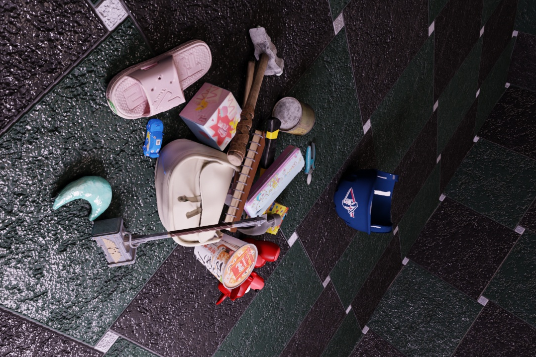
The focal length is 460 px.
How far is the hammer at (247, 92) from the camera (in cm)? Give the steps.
Edges: (250, 60), (229, 156)
Physical span across the view ≈ 23.1 cm
Span in the image = sqrt((250 - 229)^2 + (156 - 60)^2) = 98 px
Depth = focal length * physical span / span in the image = 460 * 23.1 / 98 = 108.4 cm
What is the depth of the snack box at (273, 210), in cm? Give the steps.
Edges: (281, 204), (266, 232)
Physical span across the view ≈ 9.3 cm
Span in the image = sqrt((281 - 266)^2 + (232 - 204)^2) = 32 px
Depth = focal length * physical span / span in the image = 460 * 9.3 / 32 = 133.7 cm
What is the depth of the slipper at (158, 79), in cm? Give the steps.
Edges: (108, 105), (212, 60)
Physical span across the view ≈ 20.7 cm
Span in the image = sqrt((212 - 108)^2 + (105 - 60)^2) = 113 px
Depth = focal length * physical span / span in the image = 460 * 20.7 / 113 = 84.3 cm
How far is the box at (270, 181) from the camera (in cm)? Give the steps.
Edges: (300, 150), (246, 213)
Physical span across the view ≈ 21.1 cm
Span in the image = sqrt((300 - 246)^2 + (213 - 150)^2) = 83 px
Depth = focal length * physical span / span in the image = 460 * 21.1 / 83 = 116.9 cm
